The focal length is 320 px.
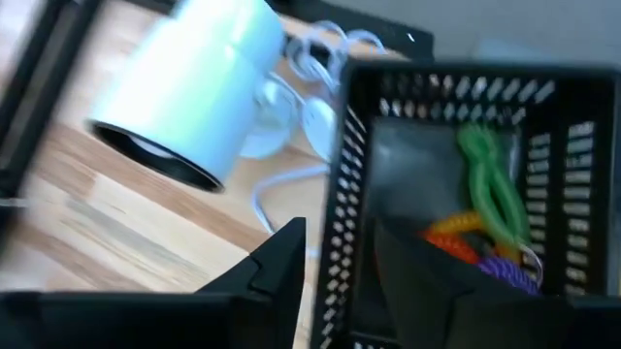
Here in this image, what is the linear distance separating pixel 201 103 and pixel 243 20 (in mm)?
79

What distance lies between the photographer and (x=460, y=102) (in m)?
0.163

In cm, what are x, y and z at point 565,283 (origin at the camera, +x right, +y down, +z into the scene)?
(11.5, 4.9, 14.1)

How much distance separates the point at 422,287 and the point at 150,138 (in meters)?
0.186

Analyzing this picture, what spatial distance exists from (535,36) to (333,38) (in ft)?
3.629

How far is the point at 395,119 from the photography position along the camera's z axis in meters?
0.188

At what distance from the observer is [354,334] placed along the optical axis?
0.183 metres

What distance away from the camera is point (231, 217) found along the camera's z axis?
0.374 metres

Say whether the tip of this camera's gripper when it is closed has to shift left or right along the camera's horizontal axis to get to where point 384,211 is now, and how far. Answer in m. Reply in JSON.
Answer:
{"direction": "right", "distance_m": 0.033}

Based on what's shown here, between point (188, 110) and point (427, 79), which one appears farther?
point (188, 110)

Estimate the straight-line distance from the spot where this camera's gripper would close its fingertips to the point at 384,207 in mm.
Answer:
86

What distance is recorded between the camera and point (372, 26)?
70.9cm

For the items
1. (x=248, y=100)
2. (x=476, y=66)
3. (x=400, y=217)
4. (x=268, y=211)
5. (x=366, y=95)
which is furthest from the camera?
(x=268, y=211)

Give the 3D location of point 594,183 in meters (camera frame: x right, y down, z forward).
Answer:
(0.121, 0.003, 0.134)

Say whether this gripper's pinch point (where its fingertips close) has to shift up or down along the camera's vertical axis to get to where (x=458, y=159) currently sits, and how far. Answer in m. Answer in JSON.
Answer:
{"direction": "up", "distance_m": 0.028}

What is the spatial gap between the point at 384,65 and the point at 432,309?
109 millimetres

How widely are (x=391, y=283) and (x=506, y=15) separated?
1.344 m

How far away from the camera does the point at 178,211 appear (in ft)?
1.273

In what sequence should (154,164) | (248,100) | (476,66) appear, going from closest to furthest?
(476,66) → (248,100) → (154,164)

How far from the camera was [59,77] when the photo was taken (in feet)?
1.419

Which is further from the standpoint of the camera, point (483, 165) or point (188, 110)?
point (188, 110)

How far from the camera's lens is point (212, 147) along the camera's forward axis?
222 millimetres

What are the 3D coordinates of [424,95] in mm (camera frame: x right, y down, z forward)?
(58, -41, 160)

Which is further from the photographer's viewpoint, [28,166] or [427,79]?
[28,166]

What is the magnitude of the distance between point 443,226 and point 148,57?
0.222 m

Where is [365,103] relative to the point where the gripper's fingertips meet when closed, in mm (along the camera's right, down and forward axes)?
(19, -58, 62)

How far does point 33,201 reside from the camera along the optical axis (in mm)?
434
